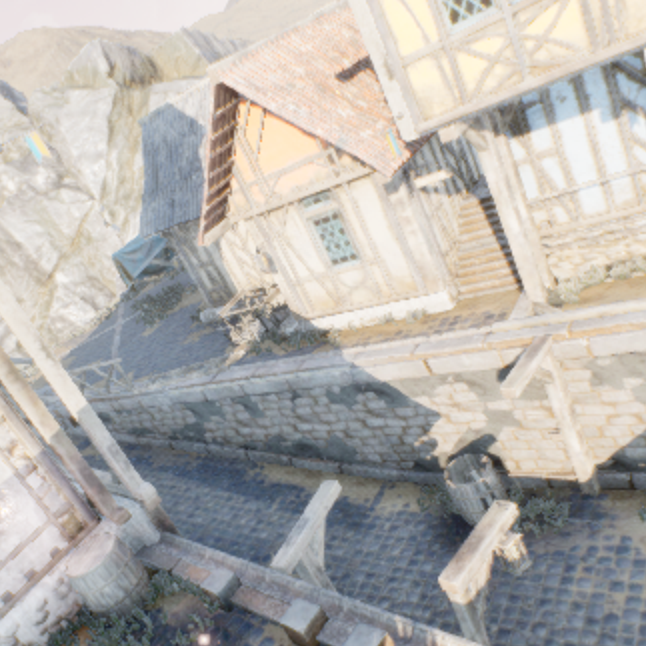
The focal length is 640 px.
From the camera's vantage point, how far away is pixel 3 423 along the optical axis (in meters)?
9.28

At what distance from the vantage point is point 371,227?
45.8 feet

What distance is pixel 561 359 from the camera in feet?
37.0

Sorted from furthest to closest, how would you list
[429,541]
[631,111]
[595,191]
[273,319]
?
1. [273,319]
2. [429,541]
3. [595,191]
4. [631,111]

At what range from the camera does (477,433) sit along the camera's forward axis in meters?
13.1

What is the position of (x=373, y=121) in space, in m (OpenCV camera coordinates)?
(0.89, -3.83, 12.93)

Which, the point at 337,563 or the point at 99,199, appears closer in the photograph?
the point at 337,563

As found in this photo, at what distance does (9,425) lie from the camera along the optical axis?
30.6 feet

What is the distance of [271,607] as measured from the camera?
8.08 m

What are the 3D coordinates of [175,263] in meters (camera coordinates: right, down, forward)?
(-4.94, -1.92, 20.90)

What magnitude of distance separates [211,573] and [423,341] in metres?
6.38

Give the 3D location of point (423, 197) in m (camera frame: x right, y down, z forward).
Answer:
(1.98, -2.53, 13.77)

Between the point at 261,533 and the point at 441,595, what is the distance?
4.60 m

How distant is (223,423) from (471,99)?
10.3 meters

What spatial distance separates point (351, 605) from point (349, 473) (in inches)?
302

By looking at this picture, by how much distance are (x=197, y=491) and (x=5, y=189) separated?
32755 millimetres

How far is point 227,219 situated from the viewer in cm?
1521

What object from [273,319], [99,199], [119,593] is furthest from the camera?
[99,199]

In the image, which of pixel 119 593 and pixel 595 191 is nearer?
pixel 119 593

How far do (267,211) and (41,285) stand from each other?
31275 millimetres

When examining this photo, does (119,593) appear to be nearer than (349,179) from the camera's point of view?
Yes

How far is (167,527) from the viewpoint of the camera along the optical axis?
10992mm

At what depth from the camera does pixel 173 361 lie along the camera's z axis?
19313 millimetres
